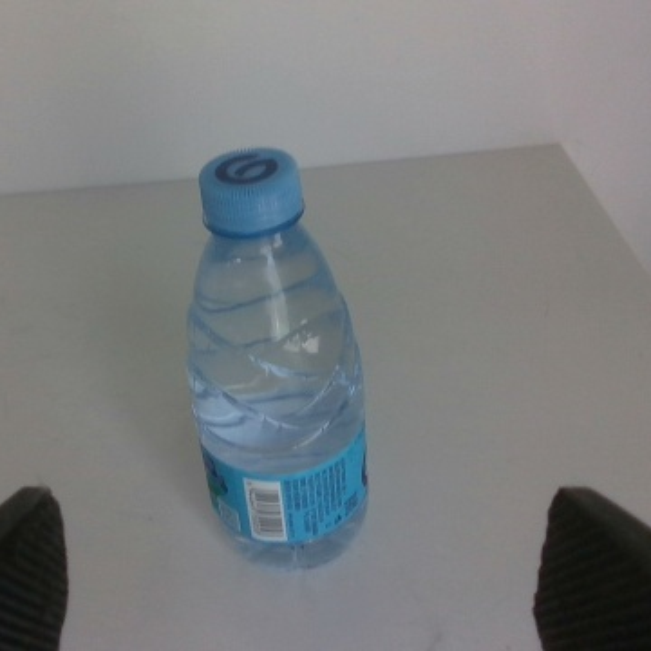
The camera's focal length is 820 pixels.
Question: Tell me if the bottle seen at (275, 362) would slide into a 10 cm opening without touching the sides.
Answer: yep

Question: Where along the depth axis is the bottle seen at (275, 362), counting from the camera? In cm, please.
Answer: 26.4 cm

